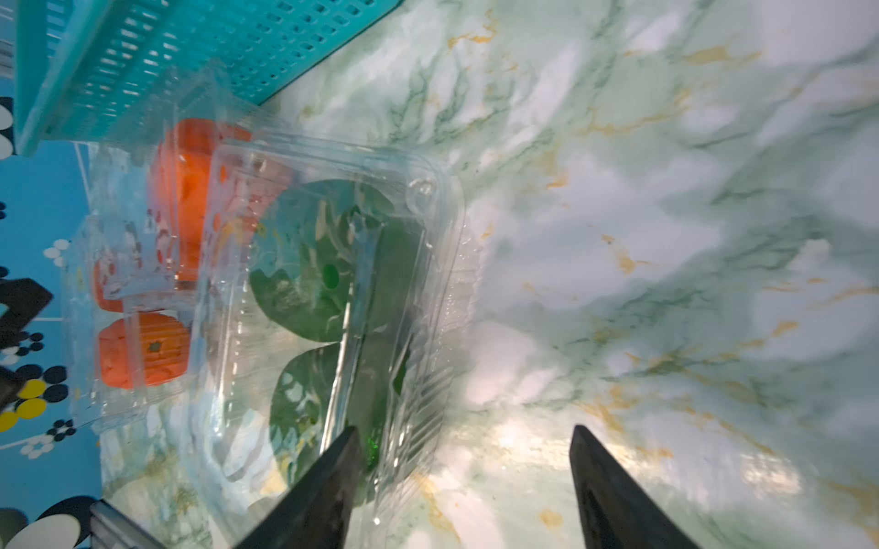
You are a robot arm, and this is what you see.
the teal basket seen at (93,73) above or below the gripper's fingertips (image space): above
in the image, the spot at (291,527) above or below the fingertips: below
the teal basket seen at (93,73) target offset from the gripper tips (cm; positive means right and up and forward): (-21, +10, +14)
